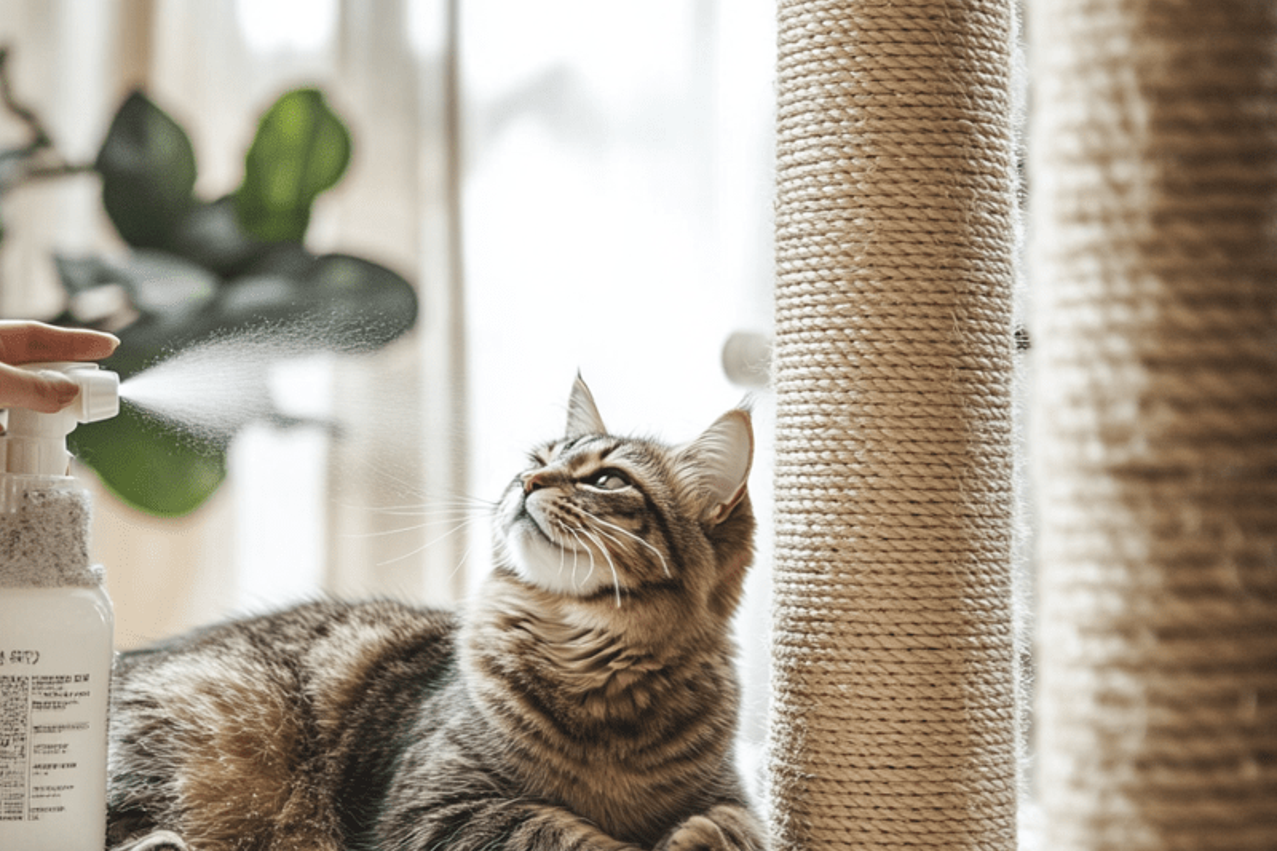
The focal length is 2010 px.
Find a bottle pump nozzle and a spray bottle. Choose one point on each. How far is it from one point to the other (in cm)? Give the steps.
Bottle pump nozzle: at (55, 428), depth ≈ 78.5 cm
Spray bottle: at (2, 688), depth ≈ 75.8 cm
Offset across the image ≈ 10.0 cm
Depth offset = 78.5 - 75.8 = 2.7 cm
Distance = sqrt(offset across the image^2 + depth offset^2) = sqrt(10.0^2 + 2.7^2) = 10.4 cm
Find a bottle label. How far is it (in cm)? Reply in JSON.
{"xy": [32, 736], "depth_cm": 76.3}
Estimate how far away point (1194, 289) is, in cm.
62.8
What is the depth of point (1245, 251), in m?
0.630
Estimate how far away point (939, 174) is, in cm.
89.6
